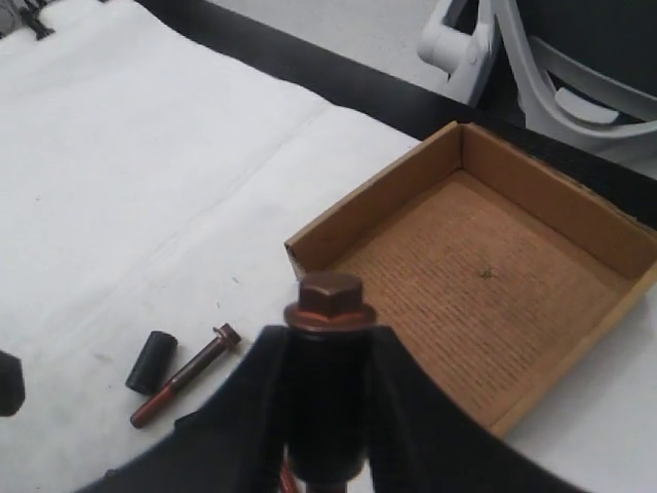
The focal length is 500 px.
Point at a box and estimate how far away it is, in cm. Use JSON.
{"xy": [496, 264], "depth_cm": 32.6}
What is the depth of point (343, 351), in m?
0.10
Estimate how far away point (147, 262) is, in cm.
36.3
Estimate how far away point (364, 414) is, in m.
0.11
